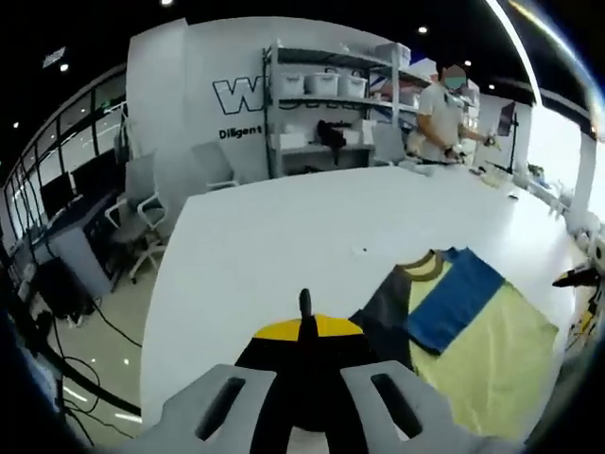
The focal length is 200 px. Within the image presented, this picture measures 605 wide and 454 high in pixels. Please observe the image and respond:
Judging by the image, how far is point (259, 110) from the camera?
209.3 cm

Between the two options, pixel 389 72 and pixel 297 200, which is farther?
pixel 389 72

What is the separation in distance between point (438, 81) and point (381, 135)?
0.980 meters

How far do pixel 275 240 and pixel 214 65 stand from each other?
241.9 centimetres

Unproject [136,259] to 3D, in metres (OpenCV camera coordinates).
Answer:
(-1.627, 0.313, 1.380)

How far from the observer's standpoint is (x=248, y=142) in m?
2.226

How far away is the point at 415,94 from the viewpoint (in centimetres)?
207.5

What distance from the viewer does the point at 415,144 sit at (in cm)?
216.5

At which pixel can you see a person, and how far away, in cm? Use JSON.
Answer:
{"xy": [440, 109], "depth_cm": 109.5}

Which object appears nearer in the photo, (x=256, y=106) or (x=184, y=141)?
(x=184, y=141)

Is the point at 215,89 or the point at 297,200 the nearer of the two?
the point at 297,200

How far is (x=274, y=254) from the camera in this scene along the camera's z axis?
16.97 inches

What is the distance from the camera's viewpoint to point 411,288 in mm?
320

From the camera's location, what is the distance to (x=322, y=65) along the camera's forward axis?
2036 mm

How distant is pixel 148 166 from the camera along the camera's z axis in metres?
1.265

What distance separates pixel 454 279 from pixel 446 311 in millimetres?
93

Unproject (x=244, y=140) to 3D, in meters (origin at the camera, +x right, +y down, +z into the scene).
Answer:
(-0.764, -1.049, 2.200)

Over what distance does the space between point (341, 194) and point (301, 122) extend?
2058 mm

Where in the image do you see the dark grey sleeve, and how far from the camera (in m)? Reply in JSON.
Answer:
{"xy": [386, 317], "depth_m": 0.274}
